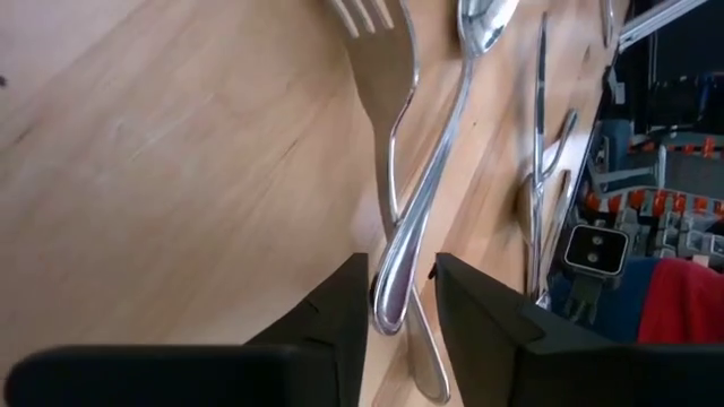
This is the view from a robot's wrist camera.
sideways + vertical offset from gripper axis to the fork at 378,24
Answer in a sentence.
The alignment correction needed for the fork at 378,24 in the gripper's own frame is 0.006 m left and 0.068 m up.
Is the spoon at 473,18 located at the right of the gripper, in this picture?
yes
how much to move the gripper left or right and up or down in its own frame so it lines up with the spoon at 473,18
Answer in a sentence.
The in-plane displacement from the gripper axis to the spoon at 473,18 amounts to 0.035 m right and 0.077 m up.
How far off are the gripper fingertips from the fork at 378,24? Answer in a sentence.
From the end effector fingertips to the fork at 378,24 it is 0.070 m.
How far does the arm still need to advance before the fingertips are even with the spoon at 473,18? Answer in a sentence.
The along-axis distance from the fingertips to the spoon at 473,18 works out to 0.073 m.
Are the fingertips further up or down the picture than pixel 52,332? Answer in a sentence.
In the picture, the fingertips appear further up.
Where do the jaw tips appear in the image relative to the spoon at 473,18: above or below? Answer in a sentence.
The jaw tips appear below the spoon at 473,18 in the image.
